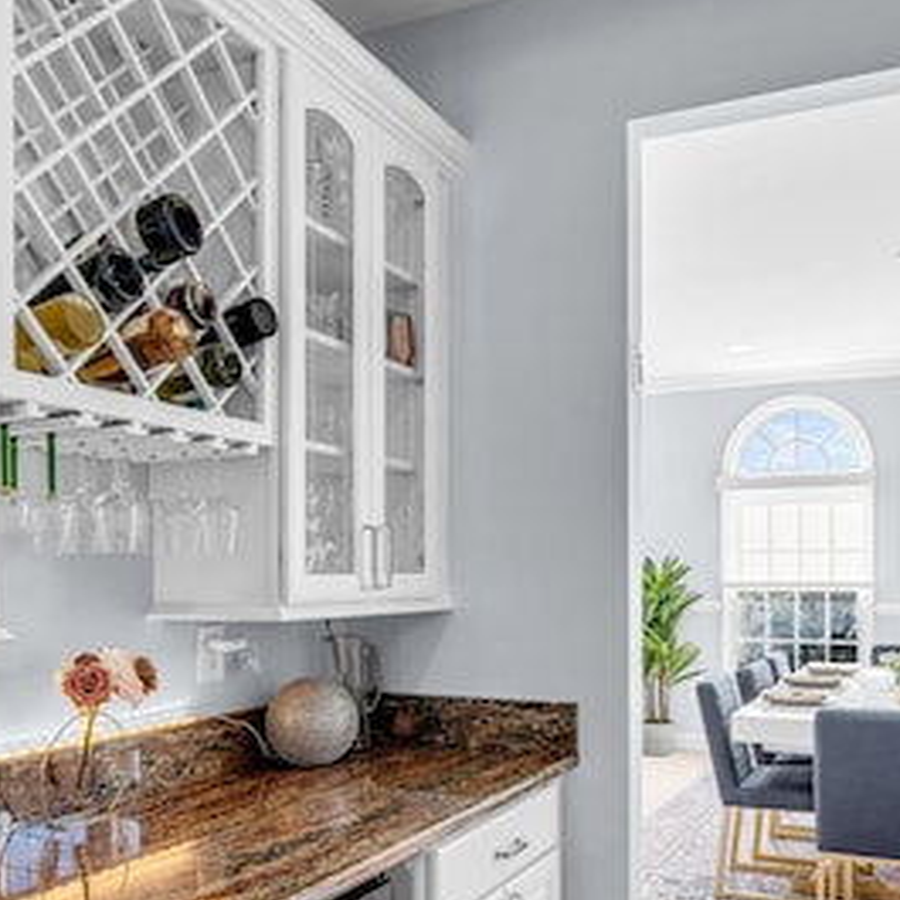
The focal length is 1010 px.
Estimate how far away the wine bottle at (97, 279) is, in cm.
152.4
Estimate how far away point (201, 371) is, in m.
1.73
